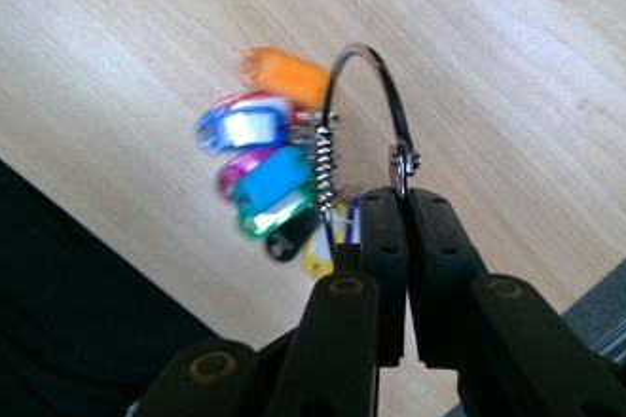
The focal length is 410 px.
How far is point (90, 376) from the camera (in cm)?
32.5
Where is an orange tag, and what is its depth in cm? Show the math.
Position in the image: (277, 71)
Opposite edges: (278, 93), (293, 55)
Size in the image = √((293 − 278)² + (93 − 55)²) = 41 px
True size ≈ 2.1 cm
Depth = focal length × true size / size in the image = 410 × 2.1 / 41 = 21.0 cm
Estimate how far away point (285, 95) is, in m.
0.211
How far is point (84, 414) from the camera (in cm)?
34.4
